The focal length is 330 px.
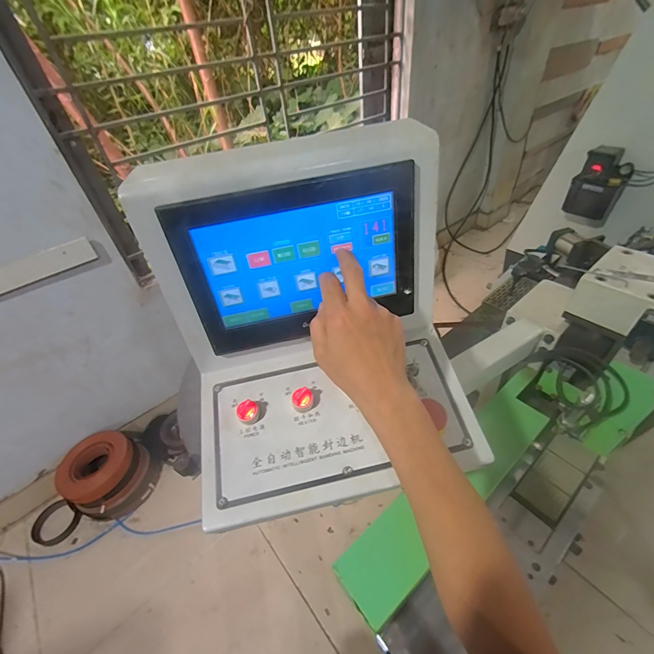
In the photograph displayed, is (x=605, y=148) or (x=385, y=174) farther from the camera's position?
(x=605, y=148)

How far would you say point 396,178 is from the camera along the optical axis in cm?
35.1

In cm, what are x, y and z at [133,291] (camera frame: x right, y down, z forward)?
(-83.6, -15.4, 142.4)

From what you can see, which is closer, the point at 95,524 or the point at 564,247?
the point at 564,247

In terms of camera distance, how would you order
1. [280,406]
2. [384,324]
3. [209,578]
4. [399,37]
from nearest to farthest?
1. [384,324]
2. [280,406]
3. [209,578]
4. [399,37]

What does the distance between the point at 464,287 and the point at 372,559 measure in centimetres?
229.6

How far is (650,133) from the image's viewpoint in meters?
1.143

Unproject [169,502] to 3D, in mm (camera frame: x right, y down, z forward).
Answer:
(-719, 804, 1505)

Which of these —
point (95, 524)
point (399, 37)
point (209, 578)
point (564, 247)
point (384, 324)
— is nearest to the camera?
point (384, 324)

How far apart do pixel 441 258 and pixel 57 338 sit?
8.379 ft

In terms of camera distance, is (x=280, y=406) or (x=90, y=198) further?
(x=90, y=198)

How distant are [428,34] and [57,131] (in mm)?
1742

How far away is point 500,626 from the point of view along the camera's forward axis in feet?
0.886

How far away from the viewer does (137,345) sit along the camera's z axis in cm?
152.0

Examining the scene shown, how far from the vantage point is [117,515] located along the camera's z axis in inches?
57.30

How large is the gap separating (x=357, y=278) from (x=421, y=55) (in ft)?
6.596

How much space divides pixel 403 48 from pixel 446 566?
214.7 cm

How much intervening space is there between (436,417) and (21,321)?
1.459 meters

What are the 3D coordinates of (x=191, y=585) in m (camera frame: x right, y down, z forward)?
(-0.517, 0.982, 1.251)

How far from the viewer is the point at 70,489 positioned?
139.5cm

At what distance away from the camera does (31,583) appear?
127.2 cm

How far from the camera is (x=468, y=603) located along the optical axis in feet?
0.922

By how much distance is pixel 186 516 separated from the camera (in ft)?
4.793
